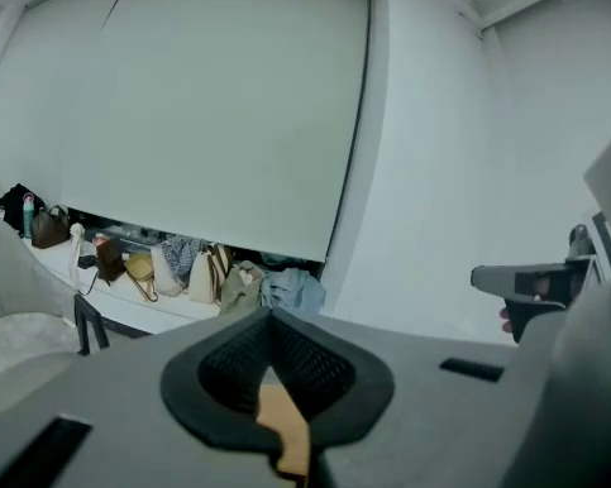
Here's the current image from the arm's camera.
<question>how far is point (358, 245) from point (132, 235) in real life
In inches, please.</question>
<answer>54 inches.</answer>
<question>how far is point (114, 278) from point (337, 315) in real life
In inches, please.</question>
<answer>45 inches.</answer>
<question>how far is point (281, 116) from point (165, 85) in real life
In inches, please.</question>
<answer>26 inches.</answer>
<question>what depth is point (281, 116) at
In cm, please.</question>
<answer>81 centimetres.</answer>
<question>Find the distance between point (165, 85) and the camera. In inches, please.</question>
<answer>23 inches.</answer>
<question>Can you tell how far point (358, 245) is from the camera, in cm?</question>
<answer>90 centimetres.</answer>
